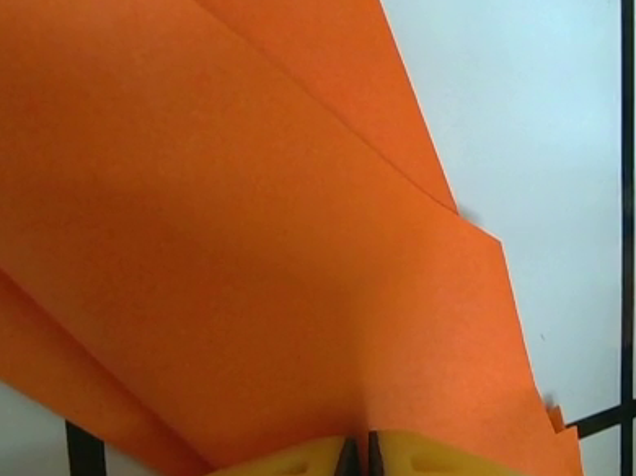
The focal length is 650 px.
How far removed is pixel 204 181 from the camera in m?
0.075

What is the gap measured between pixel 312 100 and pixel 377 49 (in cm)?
1.4

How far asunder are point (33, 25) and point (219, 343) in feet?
0.131

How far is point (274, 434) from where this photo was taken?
84 mm

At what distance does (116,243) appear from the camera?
0.233 ft

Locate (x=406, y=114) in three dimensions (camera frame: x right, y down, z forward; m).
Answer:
(0.013, -0.018, 0.091)

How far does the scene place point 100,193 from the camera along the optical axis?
6.9 cm

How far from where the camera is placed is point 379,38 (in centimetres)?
8.8

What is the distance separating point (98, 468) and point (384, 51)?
0.064m

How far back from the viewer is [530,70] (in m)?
0.106

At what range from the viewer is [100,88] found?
68mm

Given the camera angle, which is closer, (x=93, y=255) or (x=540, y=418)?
(x=93, y=255)

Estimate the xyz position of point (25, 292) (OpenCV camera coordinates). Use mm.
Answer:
(-31, 6, 69)

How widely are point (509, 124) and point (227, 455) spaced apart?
0.067 m

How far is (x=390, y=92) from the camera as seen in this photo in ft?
0.292

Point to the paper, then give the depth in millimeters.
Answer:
(189, 171), 74 millimeters

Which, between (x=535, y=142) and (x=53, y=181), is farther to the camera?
(x=535, y=142)

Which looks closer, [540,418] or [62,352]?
[62,352]
